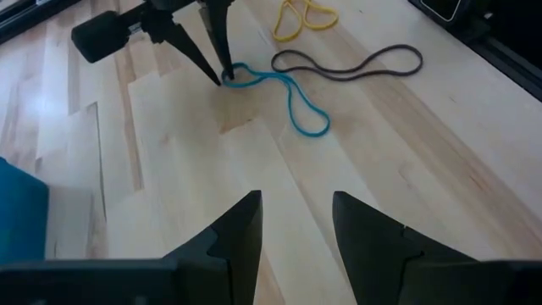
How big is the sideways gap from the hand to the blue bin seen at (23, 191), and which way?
Left 25.4 centimetres
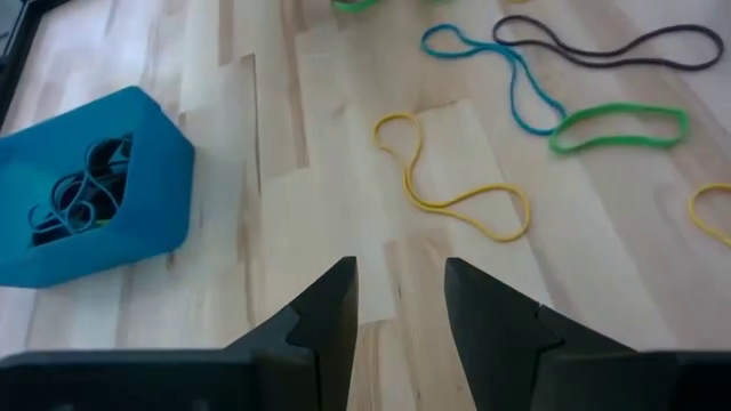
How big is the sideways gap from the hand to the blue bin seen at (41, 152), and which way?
Left 30.8 centimetres
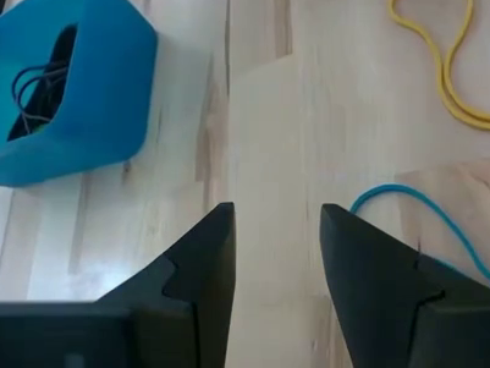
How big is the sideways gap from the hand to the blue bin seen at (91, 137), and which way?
Left 10.1 centimetres
